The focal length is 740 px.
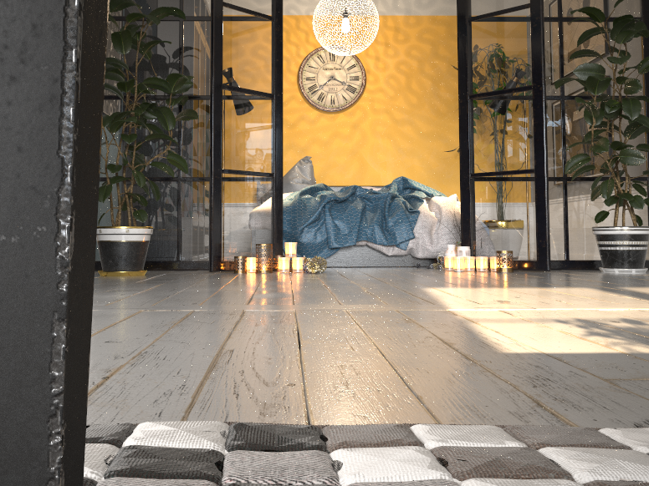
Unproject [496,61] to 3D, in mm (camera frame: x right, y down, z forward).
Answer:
(1178, -1247, 5040)

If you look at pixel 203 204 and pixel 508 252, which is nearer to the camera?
pixel 508 252

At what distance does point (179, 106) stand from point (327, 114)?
9.67ft

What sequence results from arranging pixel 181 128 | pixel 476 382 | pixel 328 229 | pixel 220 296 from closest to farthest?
pixel 476 382
pixel 220 296
pixel 181 128
pixel 328 229

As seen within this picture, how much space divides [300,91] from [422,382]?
690cm

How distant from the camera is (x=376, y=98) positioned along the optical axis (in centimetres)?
786

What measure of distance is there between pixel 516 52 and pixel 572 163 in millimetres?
839

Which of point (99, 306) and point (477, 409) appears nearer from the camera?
point (477, 409)

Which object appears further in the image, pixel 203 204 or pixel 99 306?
pixel 203 204

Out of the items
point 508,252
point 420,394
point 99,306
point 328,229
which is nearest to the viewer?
point 420,394

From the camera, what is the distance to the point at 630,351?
1.51 metres

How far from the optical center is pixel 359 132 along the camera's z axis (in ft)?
25.8

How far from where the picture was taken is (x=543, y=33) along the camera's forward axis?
4.80 m

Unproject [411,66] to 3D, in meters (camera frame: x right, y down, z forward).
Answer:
(0.94, -1.90, 7.88)

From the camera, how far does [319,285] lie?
3576mm

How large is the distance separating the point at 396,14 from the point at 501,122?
3311mm

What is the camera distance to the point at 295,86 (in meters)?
7.81

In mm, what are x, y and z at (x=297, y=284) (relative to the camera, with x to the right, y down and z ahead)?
(-133, 199, 3627)

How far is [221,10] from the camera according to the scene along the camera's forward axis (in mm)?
4715

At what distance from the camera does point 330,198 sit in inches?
220

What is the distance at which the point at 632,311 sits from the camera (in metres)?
2.34

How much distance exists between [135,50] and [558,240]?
3.26m

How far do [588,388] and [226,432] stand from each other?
23.7 inches
